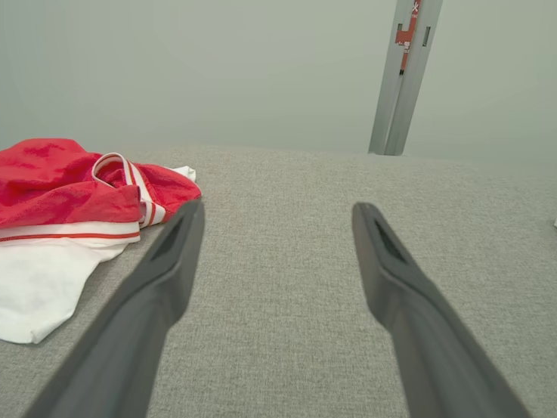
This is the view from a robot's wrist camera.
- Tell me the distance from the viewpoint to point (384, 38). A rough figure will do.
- 0.68 m
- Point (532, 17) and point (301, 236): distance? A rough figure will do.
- 0.67 m
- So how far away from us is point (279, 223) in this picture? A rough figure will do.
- 0.33 m
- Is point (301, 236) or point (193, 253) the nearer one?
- point (193, 253)
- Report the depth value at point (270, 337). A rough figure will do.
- 0.23 m
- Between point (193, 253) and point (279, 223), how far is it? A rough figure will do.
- 0.24 m
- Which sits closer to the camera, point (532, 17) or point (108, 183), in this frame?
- point (108, 183)
